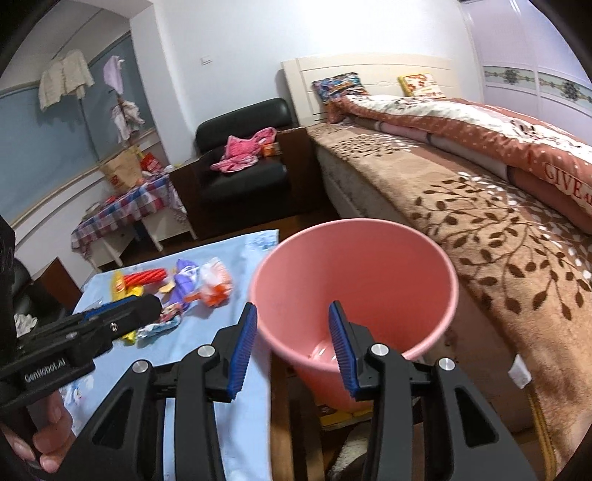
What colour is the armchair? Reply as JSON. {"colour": "black"}
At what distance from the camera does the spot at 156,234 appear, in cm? 155 cm
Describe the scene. A gripper with blue-lined fingers reaches towards a table with a light blue cloth, where colourful packets and wrappers lie beside a big round tub. To the right is a bed with patterned covers and pillows. Behind are a dark armchair, a small table with a checked cloth, and some clothes hanging by the window.
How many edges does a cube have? A cube has 12 edges.
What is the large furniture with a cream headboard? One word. Bed
